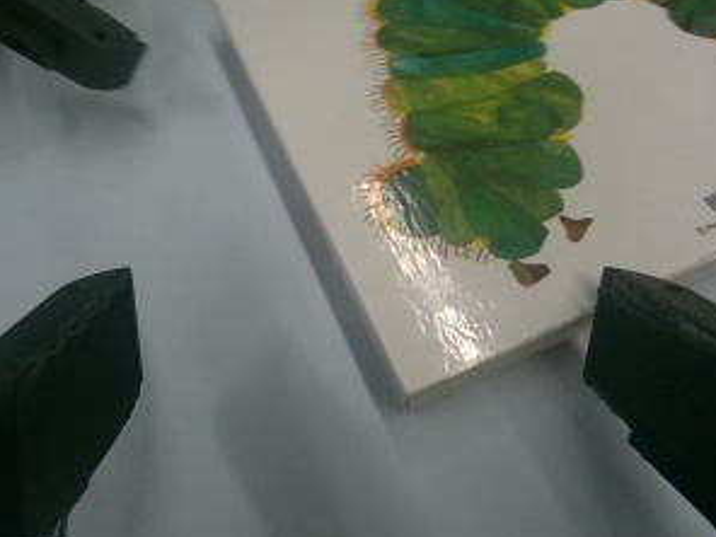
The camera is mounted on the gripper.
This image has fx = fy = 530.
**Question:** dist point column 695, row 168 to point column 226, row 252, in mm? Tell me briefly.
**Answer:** Roughly 109 mm in a straight line.

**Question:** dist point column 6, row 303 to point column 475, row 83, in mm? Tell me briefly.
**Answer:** Roughly 135 mm in a straight line.

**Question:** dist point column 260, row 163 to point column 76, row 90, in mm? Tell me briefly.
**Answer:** Roughly 77 mm in a straight line.

